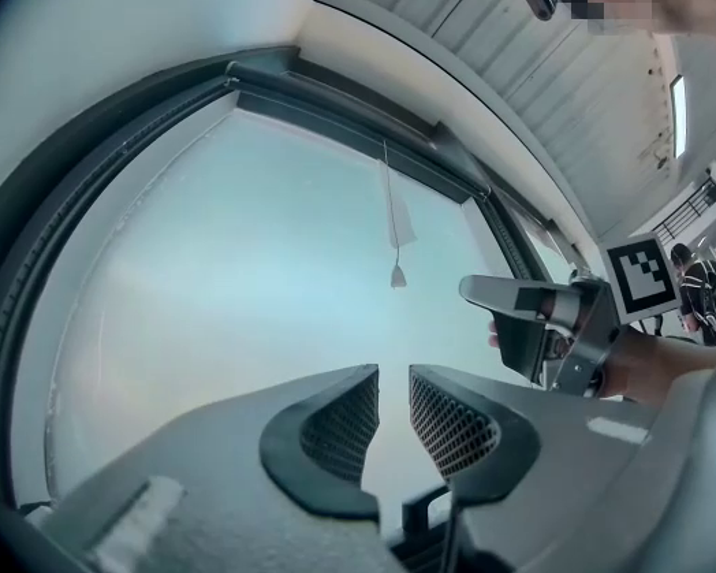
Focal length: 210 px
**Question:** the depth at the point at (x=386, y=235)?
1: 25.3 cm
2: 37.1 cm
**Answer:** 2

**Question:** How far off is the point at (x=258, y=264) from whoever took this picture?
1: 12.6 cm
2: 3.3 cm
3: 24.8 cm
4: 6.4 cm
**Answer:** 3

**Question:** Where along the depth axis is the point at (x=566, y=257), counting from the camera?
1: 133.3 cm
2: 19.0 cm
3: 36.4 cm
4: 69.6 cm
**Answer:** 1

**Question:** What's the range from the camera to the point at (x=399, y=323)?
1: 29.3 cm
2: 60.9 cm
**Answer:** 1

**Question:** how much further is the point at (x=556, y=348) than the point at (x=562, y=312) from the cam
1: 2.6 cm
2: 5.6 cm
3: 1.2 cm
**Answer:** 1

